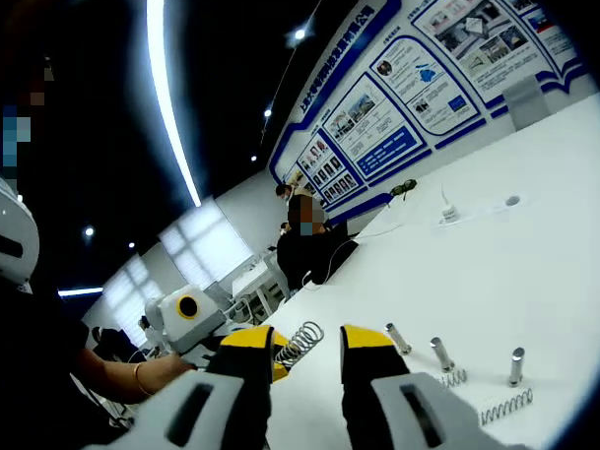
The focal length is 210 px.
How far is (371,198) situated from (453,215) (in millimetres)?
2808

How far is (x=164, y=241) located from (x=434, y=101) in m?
5.520

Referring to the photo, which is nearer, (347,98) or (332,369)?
(332,369)

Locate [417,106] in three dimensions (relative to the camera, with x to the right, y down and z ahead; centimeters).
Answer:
(119.1, -123.3, 163.0)

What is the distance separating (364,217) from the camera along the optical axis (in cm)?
348.5

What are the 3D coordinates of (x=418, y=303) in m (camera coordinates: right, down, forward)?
(0.193, 0.129, 0.282)

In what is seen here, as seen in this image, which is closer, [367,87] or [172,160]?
[367,87]

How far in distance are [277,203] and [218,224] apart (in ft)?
5.019

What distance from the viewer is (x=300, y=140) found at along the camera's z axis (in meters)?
3.439

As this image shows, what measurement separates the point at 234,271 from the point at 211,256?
0.643 meters

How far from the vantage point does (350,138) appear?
2627 mm

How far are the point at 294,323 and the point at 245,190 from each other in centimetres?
475.9

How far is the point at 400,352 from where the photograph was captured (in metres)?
0.219

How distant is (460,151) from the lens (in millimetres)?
1543

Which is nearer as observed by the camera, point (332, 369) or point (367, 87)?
point (332, 369)

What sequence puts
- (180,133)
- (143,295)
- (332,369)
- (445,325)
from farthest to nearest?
(143,295)
(180,133)
(332,369)
(445,325)

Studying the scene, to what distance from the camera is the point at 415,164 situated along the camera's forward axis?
2.117 metres

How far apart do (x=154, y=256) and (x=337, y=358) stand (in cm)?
516.2

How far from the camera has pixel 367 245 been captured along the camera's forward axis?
70.6 centimetres

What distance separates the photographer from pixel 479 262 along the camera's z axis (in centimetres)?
23.6

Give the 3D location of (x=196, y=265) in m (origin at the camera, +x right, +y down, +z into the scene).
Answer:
(-2.365, 0.906, 4.250)

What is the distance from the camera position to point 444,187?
62.2 cm

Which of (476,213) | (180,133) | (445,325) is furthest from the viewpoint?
(180,133)
